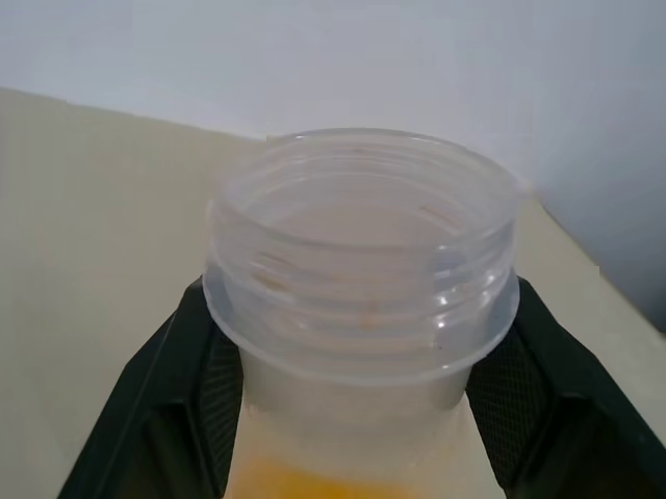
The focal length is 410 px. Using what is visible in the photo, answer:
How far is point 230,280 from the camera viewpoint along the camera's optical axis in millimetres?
69

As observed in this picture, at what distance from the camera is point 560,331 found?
6.6cm

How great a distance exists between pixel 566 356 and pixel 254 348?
0.160 feet

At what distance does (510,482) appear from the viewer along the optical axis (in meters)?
0.067

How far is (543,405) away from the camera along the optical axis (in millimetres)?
61

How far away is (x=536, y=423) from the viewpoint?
0.204 ft

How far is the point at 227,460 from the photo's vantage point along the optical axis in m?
0.072

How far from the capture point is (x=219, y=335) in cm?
6.5

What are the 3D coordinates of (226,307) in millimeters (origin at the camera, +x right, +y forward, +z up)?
(-17, 69, -10)

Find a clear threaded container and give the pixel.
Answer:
[359,251]

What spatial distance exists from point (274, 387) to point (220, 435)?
0.011 metres

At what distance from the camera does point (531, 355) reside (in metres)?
0.063

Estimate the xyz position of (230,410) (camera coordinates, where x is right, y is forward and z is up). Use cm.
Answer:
(-1.7, 7.1, -2.8)
